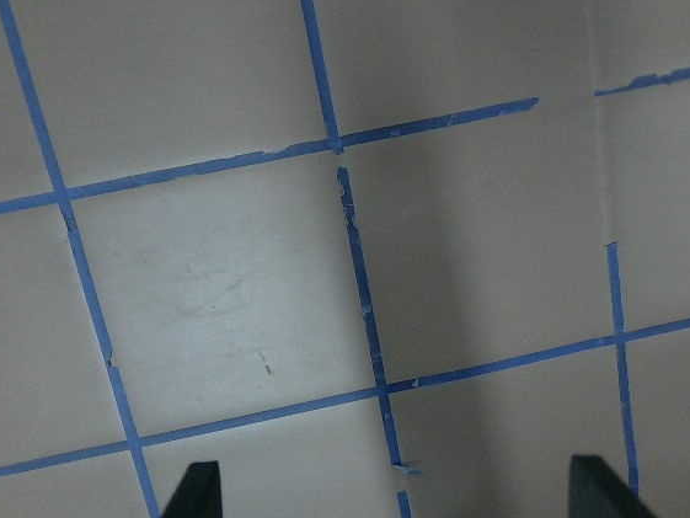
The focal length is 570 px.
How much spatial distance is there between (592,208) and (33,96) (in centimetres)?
50.1

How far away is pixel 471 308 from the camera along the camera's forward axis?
543 millimetres

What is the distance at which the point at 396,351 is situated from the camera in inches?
21.45

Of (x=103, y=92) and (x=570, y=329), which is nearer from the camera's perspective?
(x=103, y=92)

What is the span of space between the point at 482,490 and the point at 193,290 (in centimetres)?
35.3

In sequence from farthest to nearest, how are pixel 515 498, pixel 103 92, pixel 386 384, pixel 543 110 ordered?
pixel 515 498
pixel 386 384
pixel 543 110
pixel 103 92

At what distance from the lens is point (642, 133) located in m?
0.53

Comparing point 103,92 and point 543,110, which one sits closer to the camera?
point 103,92

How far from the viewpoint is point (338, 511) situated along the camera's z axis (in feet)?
1.88

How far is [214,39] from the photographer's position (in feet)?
1.57

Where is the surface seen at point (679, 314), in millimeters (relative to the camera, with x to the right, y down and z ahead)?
(332, 55, 563)

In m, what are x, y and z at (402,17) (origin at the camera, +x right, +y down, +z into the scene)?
(0.049, -0.205, 0.487)

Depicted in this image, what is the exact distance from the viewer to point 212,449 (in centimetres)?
54.8

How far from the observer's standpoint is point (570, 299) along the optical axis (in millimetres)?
550

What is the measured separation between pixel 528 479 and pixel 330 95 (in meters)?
0.43

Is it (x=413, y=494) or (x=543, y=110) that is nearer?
(x=543, y=110)

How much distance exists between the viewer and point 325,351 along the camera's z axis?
0.54 m

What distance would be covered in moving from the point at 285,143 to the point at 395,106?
101mm

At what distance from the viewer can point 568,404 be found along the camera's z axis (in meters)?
0.57

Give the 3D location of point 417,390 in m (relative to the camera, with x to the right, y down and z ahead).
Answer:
(0.071, 0.128, 0.555)

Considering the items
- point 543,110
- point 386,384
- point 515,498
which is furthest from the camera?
point 515,498

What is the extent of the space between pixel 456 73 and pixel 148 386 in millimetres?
399

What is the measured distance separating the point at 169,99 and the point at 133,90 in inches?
1.17
